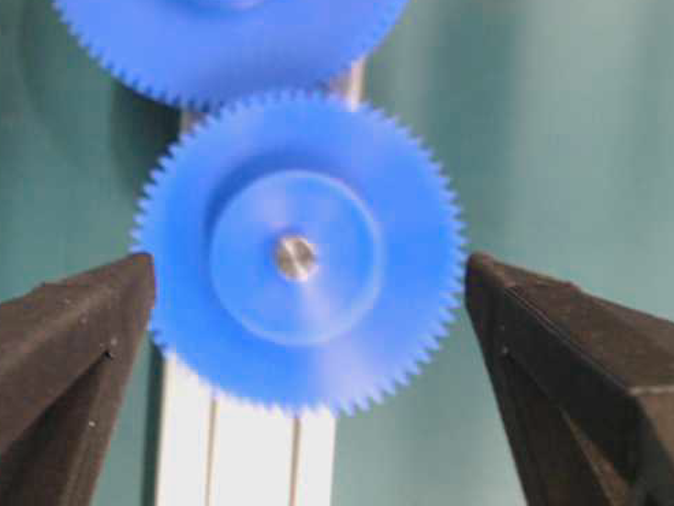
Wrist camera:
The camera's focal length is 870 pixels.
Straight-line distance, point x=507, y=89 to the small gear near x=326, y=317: 0.13 m.
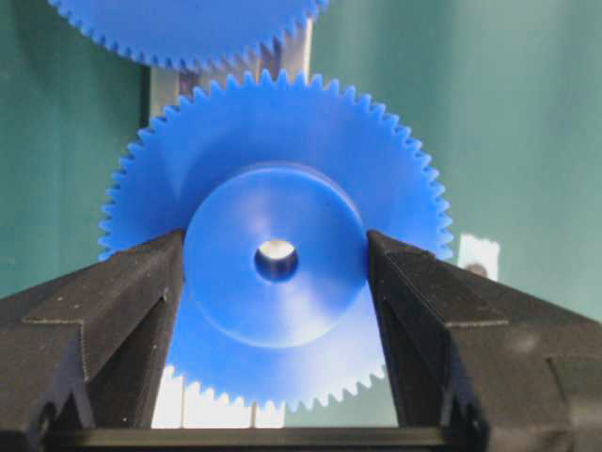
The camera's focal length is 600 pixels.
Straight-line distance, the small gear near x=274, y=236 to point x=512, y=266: 0.13 m.
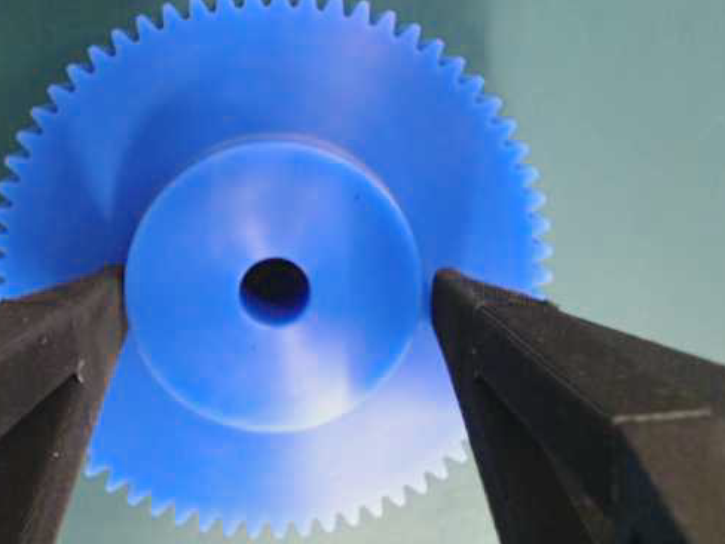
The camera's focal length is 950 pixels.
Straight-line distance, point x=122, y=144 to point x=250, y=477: 0.06 m.
